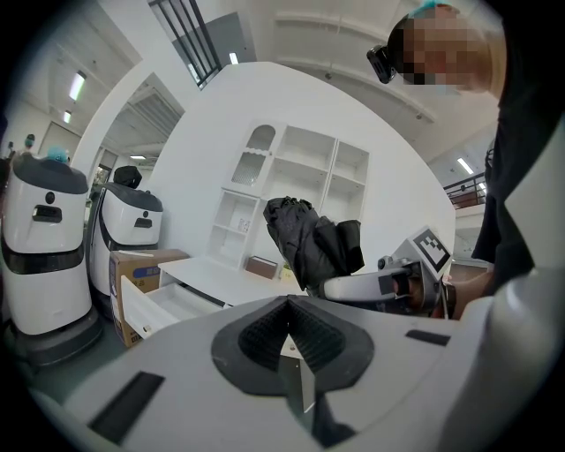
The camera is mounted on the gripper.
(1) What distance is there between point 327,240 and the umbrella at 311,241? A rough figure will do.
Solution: 2 cm
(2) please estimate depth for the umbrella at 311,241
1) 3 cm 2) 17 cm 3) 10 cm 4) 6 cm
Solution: 2
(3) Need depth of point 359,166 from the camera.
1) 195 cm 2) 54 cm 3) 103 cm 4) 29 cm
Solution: 3
